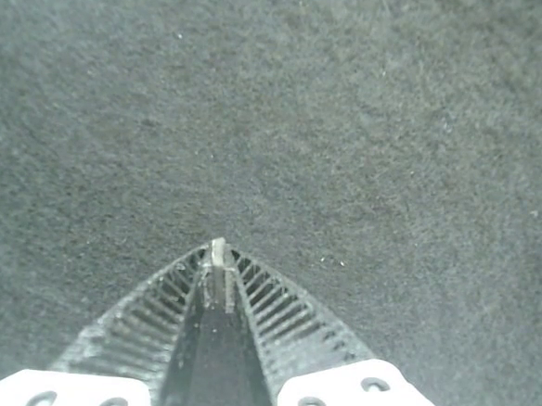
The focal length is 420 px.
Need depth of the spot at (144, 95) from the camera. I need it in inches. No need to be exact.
Close to 5 inches.
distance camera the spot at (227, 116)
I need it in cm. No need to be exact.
It's roughly 13 centimeters from the lens.
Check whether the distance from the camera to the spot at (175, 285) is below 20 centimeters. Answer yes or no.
Yes.
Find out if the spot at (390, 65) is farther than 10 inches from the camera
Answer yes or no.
No.
